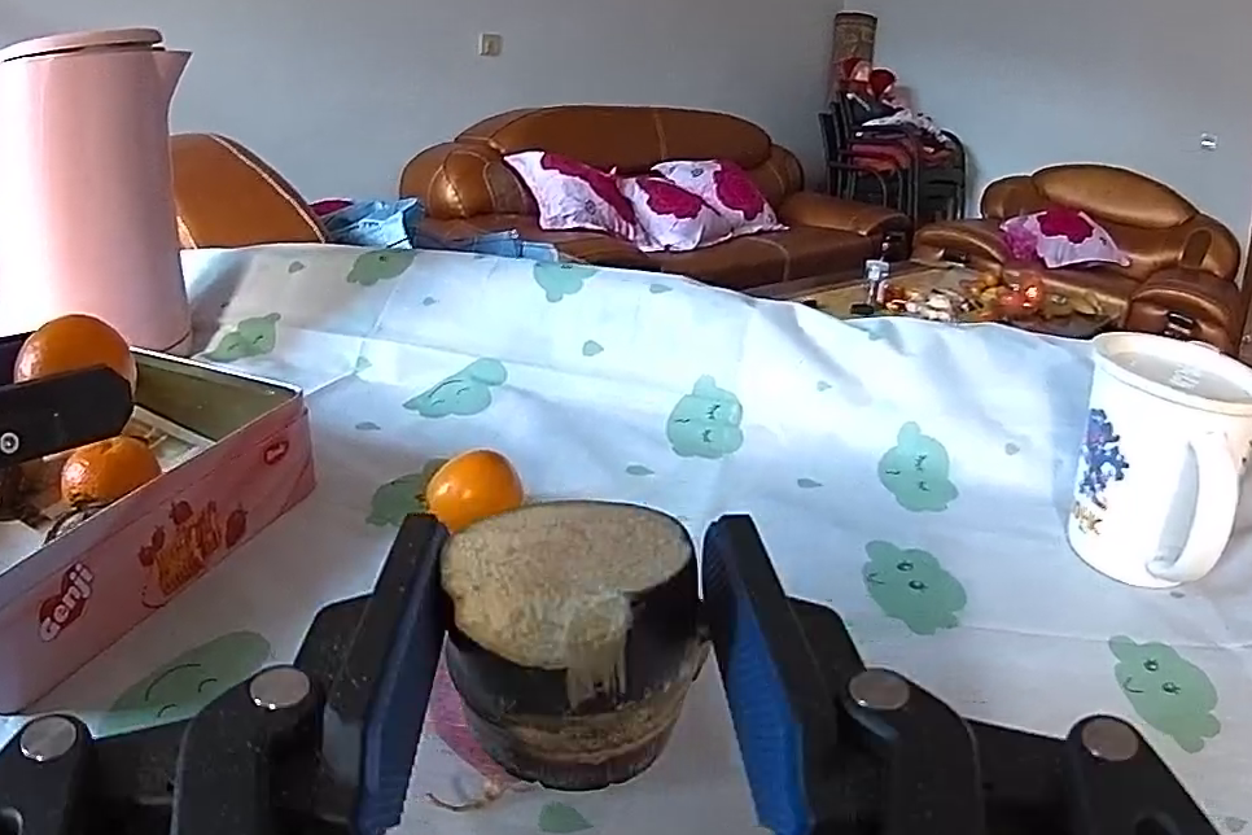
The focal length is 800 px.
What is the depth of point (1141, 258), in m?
2.816
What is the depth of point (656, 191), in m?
2.910
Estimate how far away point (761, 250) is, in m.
2.909
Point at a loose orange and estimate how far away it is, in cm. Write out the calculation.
Pixel: (475, 485)
Endpoints: (425, 505), (514, 470)
Size in the image = sqrt((514 - 425)**2 + (505 - 470)**2) = 96 px
Physical size ~ 4.0 cm
Distance = focal length * physical size / size in the image = 800 * 4.0 / 96 = 33.3 cm
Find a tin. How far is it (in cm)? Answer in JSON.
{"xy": [134, 580], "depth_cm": 24.6}
